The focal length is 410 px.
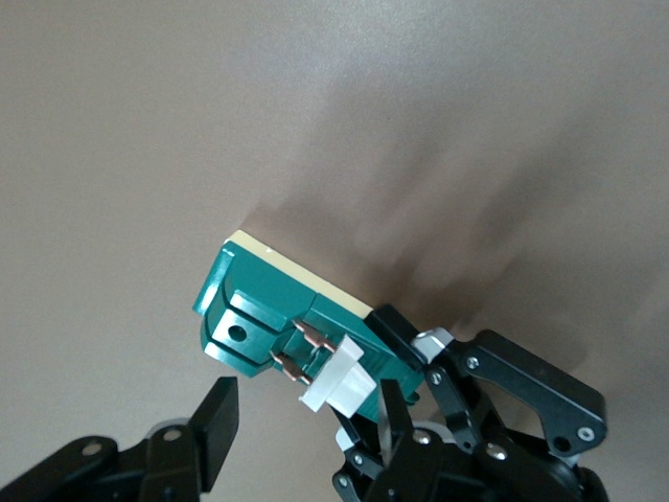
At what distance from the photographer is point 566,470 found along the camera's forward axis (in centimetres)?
16.4

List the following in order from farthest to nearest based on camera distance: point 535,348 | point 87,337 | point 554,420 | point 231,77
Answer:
1. point 87,337
2. point 535,348
3. point 231,77
4. point 554,420

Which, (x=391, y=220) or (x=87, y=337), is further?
(x=87, y=337)

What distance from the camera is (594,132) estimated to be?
0.556ft

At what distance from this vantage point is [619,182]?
0.574 ft

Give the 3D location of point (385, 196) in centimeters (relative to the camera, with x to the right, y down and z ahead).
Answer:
(2.3, -2.7, 19.5)

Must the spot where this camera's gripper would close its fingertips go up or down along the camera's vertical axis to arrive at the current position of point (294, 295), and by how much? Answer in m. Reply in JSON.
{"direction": "up", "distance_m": 0.040}

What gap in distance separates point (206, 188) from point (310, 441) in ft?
0.561

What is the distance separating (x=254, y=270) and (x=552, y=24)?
6.39 inches

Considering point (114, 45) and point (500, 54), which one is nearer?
point (500, 54)

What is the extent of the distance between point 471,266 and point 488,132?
0.210 feet

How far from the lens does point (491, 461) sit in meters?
0.102

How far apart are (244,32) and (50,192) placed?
144 millimetres

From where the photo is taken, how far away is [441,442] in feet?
0.366

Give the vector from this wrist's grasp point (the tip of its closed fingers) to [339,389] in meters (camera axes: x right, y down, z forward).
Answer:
(0.012, 0.003, 0.022)

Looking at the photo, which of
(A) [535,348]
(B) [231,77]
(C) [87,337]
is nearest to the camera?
(B) [231,77]

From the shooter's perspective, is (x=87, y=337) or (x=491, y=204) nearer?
(x=491, y=204)

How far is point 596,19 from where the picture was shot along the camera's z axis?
0.512 ft

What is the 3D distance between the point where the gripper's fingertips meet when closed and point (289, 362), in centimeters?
3.7

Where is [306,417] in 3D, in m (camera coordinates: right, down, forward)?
(-0.019, 0.104, 0.253)

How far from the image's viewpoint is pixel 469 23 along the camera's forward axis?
0.536 ft

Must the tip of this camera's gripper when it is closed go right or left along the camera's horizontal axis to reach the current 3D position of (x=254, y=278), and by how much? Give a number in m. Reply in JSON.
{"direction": "left", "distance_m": 0.027}

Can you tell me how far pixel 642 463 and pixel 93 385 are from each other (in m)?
0.343

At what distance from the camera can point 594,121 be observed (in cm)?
16.8

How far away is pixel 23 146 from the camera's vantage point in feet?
0.717

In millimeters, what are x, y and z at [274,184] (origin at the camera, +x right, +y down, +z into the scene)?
(-31, -34, 202)

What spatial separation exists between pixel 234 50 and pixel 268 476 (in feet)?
0.870
